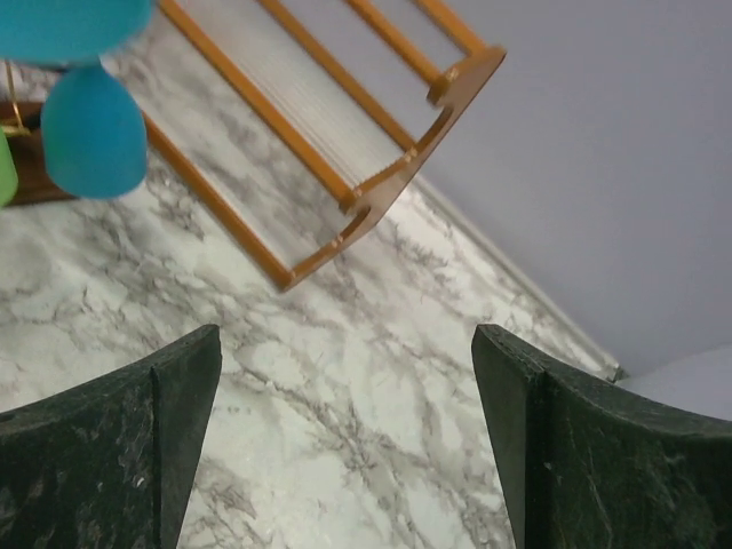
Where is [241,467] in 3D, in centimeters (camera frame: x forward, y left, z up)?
(44.5, 12.6, -18.9)

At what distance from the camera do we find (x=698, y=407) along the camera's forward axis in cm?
58.3

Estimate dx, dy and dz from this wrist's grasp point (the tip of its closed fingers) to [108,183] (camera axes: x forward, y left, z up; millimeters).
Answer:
(244, 223, 100)

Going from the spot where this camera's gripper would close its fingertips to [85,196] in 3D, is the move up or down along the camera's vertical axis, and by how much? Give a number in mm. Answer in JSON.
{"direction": "up", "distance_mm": 90}

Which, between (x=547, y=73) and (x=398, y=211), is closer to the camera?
(x=547, y=73)

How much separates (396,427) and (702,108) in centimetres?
49.7

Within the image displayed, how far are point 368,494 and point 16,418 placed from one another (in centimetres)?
46.2

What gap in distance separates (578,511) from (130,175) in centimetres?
43.3

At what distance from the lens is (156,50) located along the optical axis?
64.2 centimetres

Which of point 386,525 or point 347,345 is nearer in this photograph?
point 386,525

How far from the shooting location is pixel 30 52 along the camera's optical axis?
263 millimetres

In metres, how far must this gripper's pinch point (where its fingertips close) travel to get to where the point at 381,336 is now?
0.433

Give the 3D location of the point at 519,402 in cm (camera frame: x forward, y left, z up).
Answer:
(10.6, -3.6, -3.0)

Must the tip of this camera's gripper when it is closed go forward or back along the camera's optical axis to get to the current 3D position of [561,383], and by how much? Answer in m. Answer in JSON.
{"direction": "back", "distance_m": 0.057}

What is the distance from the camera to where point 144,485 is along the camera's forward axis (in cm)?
9.5

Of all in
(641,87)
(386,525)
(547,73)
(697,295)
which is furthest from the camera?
(697,295)

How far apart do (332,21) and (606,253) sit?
50.7 centimetres

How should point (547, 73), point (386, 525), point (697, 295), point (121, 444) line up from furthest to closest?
point (697, 295), point (547, 73), point (386, 525), point (121, 444)

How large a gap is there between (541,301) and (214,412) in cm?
52.7

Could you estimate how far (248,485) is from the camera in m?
0.440

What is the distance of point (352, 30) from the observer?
0.608 m

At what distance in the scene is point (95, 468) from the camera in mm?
78

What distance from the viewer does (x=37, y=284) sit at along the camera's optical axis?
17.51 inches

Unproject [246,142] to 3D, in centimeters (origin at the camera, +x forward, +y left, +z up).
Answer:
(63.3, 17.2, 18.9)

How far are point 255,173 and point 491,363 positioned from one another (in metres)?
0.546

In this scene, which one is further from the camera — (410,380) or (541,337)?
(541,337)

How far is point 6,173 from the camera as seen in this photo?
352 millimetres
